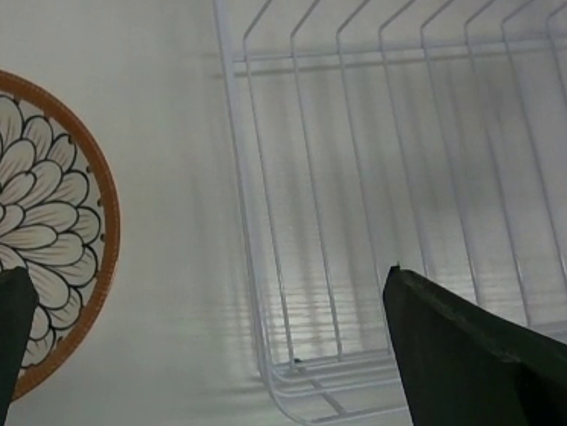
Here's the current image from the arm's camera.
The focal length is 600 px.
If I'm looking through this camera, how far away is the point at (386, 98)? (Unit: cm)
around 42 cm

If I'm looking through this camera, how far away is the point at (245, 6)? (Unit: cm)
around 41 cm

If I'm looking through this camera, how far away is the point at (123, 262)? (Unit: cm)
around 36 cm

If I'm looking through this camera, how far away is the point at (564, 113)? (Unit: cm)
around 44 cm

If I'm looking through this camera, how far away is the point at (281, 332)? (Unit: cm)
around 37 cm

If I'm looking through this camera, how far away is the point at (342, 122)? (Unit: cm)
around 41 cm

